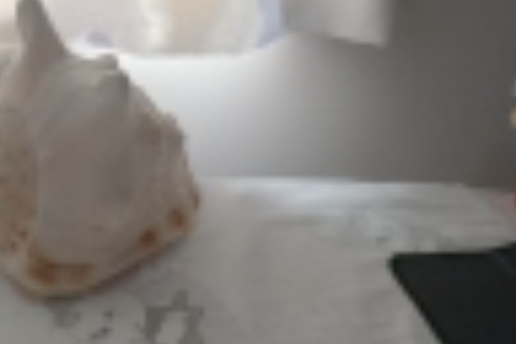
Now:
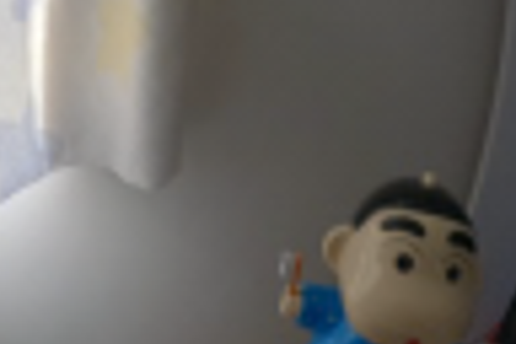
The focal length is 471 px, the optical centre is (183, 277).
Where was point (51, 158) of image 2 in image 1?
[283, 22]
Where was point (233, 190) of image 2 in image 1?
[426, 60]
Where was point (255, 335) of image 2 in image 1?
hidden
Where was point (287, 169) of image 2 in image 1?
[463, 46]
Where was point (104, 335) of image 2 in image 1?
hidden
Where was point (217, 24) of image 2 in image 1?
out of view
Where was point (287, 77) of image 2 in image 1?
out of view
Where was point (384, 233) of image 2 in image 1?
out of view
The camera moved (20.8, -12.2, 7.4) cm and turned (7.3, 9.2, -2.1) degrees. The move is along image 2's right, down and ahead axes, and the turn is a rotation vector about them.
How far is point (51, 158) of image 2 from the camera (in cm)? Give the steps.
Same point in image 1: (283, 22)
Lens distortion: too large to triangulate
Depth: about 52.7 cm
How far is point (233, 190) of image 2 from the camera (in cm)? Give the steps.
Same point in image 1: (426, 60)
Lens distortion: too large to triangulate
Depth: about 59.3 cm
